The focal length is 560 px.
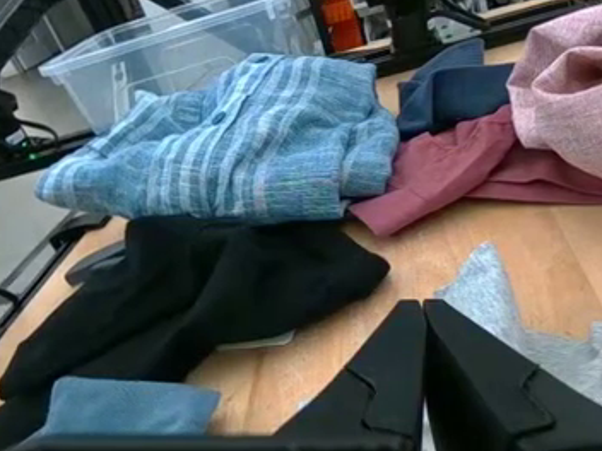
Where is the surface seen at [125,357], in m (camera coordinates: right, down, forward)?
(-0.107, 0.082, 0.355)

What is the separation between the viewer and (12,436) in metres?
0.327

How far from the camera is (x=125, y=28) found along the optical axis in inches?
27.09

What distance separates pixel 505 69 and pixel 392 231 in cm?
19.1

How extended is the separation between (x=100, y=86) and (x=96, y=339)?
1.017 ft

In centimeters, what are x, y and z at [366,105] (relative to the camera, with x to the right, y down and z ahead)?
(5.8, -10.4, 47.1)

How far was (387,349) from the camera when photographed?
79 millimetres

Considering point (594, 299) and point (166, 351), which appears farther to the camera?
point (166, 351)

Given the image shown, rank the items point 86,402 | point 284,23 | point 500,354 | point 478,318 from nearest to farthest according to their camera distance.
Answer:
1. point 500,354
2. point 478,318
3. point 86,402
4. point 284,23

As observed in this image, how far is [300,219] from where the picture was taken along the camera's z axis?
415 mm

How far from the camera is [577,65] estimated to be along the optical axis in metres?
0.336

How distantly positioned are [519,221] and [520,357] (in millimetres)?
281

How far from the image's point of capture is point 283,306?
0.332 metres

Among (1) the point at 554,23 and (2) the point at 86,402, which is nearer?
(2) the point at 86,402

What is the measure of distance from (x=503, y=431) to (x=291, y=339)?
28.0cm

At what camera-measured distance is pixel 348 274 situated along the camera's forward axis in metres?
0.338

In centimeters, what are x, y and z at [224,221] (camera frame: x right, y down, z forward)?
(-5.9, -0.3, 45.1)

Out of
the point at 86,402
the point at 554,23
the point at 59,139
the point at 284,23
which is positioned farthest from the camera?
the point at 59,139

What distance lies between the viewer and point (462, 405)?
0.070 meters

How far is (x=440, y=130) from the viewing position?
1.568 feet

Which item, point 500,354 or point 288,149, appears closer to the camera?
point 500,354

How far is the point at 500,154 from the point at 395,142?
0.092 meters

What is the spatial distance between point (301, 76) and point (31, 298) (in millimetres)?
315
